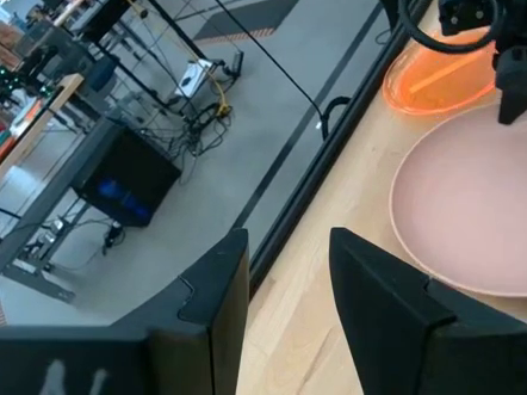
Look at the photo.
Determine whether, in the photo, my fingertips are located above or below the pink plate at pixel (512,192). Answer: below
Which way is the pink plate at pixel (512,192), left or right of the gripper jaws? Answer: right
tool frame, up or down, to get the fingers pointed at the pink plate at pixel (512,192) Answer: down
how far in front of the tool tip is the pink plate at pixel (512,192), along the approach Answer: 237 mm
